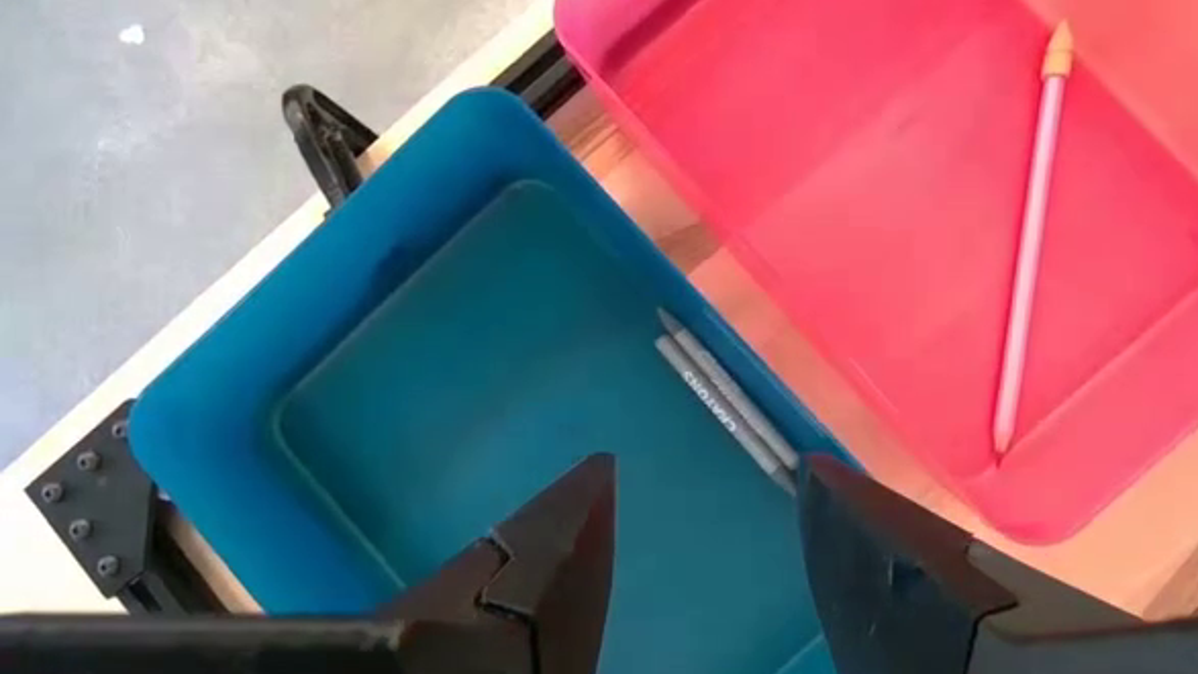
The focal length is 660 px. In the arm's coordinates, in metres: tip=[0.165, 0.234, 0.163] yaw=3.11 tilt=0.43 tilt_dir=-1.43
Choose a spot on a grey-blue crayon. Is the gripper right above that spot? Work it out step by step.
Grey-blue crayon: pixel (696, 378)
Going straight down, the gripper lands at: (715, 445)
Error right in the image: about -0.008 m
Error up in the image: about 0.028 m
Image right, in the arm's axes = (cos(yaw), sin(yaw)) = (cos(3.11), sin(3.11)) = (-1.000, 0.032)
Image up, in the arm's axes = (-sin(yaw), cos(yaw)) = (-0.032, -1.000)
Move = error right * image right + error up * image up = -0.008 * (-1.000, 0.032) + 0.028 * (-0.032, -1.000) = (0.007, -0.028) m
New position = tip + move = (0.165, 0.234) + (0.007, -0.028) = (0.172, 0.206) m
Length of the move = sqrt(0.007^2 + (-0.028)^2) = 0.029 m
Lined up (within 0.02 m)? 0.029 >= 0.02, so no
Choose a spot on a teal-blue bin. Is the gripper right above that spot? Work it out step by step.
Teal-blue bin: pixel (433, 362)
Going straight down, the gripper lands at: (715, 445)
Error right in the image: about -0.125 m
Error up in the image: about 0.036 m
Image right, in the arm's axes = (cos(yaw), sin(yaw)) = (cos(3.11), sin(3.11)) = (-1.000, 0.032)
Image up, in the arm's axes = (-sin(yaw), cos(yaw)) = (-0.032, -1.000)
Move = error right * image right + error up * image up = -0.125 * (-1.000, 0.032) + 0.036 * (-0.032, -1.000) = (0.124, -0.040) m
New position = tip + move = (0.165, 0.234) + (0.124, -0.040) = (0.289, 0.194) m
Length of the move = sqrt(0.124^2 + (-0.040)^2) = 0.130 m
Lined up (within 0.02 m)? 0.130 >= 0.02, so no
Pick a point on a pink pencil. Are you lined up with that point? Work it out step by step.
Pink pencil: pixel (1058, 58)
Going straight down, the gripper lands at: (715, 445)
Error right in the image: about 0.146 m
Error up in the image: about 0.163 m
Image right, in the arm's axes = (cos(yaw), sin(yaw)) = (cos(3.11), sin(3.11)) = (-1.000, 0.032)
Image up, in the arm's axes = (-sin(yaw), cos(yaw)) = (-0.032, -1.000)
Move = error right * image right + error up * image up = 0.146 * (-1.000, 0.032) + 0.163 * (-0.032, -1.000) = (-0.151, -0.158) m
New position = tip + move = (0.165, 0.234) + (-0.151, -0.158) = (0.014, 0.076) m
Length of the move = sqrt((-0.151)^2 + (-0.158)^2) = 0.219 m
Lined up (within 0.02 m)? 0.219 >= 0.02, so no
